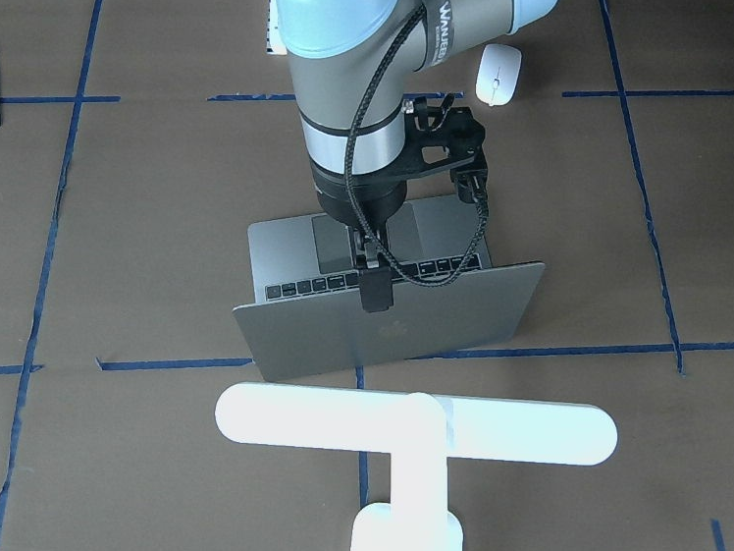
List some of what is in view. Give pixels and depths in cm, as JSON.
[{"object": "white computer mouse", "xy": [499, 64], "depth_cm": 100.7}]
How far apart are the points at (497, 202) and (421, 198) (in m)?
0.10
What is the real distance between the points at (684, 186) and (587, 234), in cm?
17.0
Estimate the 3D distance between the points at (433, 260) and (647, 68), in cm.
48.3
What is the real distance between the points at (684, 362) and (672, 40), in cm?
53.1
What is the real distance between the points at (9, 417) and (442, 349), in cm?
51.4
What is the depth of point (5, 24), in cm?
101.9
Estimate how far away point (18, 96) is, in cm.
97.0
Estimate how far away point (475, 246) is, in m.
0.89
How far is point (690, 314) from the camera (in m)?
0.88
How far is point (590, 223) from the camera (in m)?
0.93
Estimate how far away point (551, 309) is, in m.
0.88
